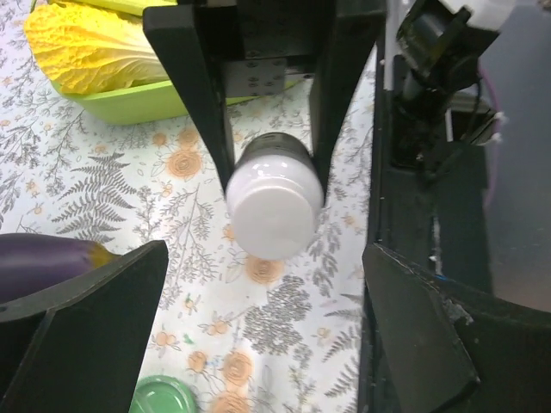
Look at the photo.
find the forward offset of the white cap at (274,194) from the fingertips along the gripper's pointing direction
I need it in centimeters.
The white cap at (274,194) is 2 cm ahead.
